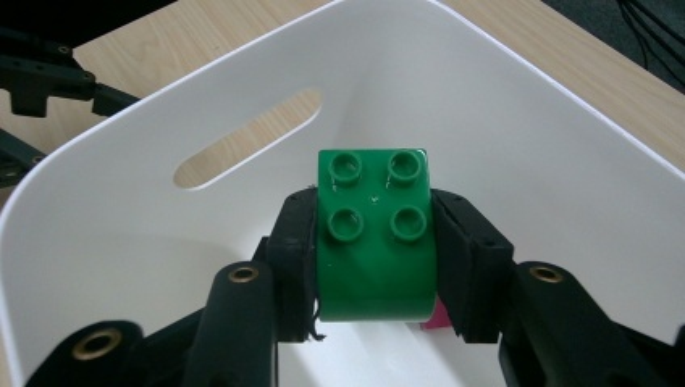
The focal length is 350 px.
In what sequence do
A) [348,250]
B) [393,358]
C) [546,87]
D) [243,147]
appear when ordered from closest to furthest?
1. [348,250]
2. [546,87]
3. [393,358]
4. [243,147]

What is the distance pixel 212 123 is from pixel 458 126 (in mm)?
115

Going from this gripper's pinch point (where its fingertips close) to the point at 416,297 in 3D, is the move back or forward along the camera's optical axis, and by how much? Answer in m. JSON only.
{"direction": "back", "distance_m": 0.024}

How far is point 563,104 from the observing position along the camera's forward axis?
0.12 m

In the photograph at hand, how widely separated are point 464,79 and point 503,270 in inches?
4.21

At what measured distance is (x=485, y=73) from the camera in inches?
5.61

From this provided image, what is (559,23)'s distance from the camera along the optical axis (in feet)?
1.12

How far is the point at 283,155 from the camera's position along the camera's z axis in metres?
0.20

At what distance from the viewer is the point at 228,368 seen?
0.05 metres

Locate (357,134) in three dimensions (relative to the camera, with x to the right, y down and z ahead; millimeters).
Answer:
(10, -37, 222)

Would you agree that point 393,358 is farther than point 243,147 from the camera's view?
No

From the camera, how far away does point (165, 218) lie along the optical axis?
0.17 meters

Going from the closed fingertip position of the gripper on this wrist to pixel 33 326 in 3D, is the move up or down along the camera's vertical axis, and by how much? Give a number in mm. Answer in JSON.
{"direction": "down", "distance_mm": 32}

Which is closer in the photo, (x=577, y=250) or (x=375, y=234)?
(x=375, y=234)

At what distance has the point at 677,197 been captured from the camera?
110 mm

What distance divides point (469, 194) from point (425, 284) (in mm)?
122

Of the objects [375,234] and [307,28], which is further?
[307,28]

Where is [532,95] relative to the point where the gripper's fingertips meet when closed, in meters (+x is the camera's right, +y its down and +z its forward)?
(0.063, -0.043, 0.020)

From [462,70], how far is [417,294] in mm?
106

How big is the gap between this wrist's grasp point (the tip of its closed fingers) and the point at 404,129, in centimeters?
10.5

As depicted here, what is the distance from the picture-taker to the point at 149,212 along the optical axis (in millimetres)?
163

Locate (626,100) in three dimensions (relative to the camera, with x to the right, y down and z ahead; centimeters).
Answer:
(24.6, -8.0, 30.1)

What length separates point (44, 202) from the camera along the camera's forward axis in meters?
0.12

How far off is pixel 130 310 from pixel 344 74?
0.481ft

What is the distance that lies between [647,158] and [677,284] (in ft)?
0.17

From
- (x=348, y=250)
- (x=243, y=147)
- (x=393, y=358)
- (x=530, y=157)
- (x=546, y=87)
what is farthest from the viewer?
(x=243, y=147)

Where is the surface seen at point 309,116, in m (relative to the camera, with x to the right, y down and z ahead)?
(-0.028, -0.066, 0.302)
